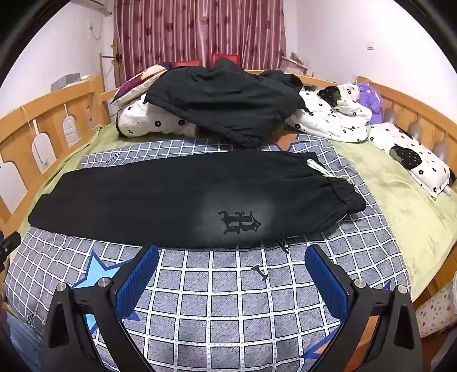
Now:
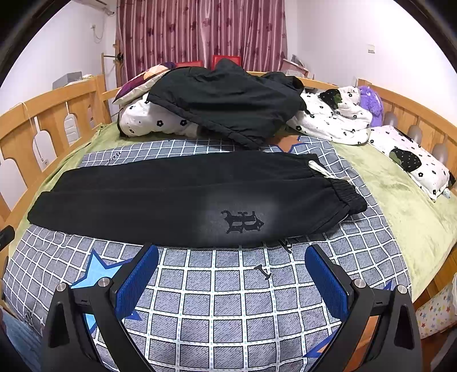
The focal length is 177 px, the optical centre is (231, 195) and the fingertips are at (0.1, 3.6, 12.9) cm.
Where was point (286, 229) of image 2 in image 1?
[283, 229]
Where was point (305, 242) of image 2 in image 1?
[303, 242]
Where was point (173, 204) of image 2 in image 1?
[170, 206]
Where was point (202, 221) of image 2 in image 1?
[200, 222]
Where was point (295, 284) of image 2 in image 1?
[292, 284]
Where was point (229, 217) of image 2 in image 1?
[226, 217]
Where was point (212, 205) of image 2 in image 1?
[210, 206]
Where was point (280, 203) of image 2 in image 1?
[277, 203]
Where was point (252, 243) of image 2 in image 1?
[249, 243]
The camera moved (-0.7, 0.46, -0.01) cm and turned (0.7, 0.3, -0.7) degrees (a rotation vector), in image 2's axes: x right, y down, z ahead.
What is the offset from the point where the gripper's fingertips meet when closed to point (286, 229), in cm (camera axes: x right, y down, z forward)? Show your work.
In image 1: (283, 229)
Lens distortion: small
Corrected for the turn = (283, 229) rotated by (-0.7, -0.3, 0.7) degrees = (282, 232)
Shift in x = 282 - 286 = -4 px, too small to triangulate
Depth ≈ 28.2 cm
Right of the camera ≈ 9.1 cm
Down from the camera ≈ 5.8 cm
Offset = (right, down, depth) - fingertips = (9.1, 5.8, 28.2) - (0.1, 3.6, 12.9) = (9.0, 2.2, 15.3) cm
Would the fingertips close on that exact spot? no
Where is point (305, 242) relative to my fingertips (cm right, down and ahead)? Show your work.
In image 1: (303, 242)
Lens distortion: small
Corrected for the turn = (303, 242) rotated by (-0.7, -0.3, 0.7) degrees = (302, 245)
Shift in x = 302 - 305 = -3 px, too small to triangulate
Depth ≈ 28.7 cm
Right of the camera ≈ 13.0 cm
Down from the camera ≈ 8.4 cm
Offset = (right, down, depth) - fingertips = (13.0, 8.4, 28.7) - (0.1, 3.6, 12.9) = (12.9, 4.8, 15.8) cm
Would the fingertips close on that exact spot? no
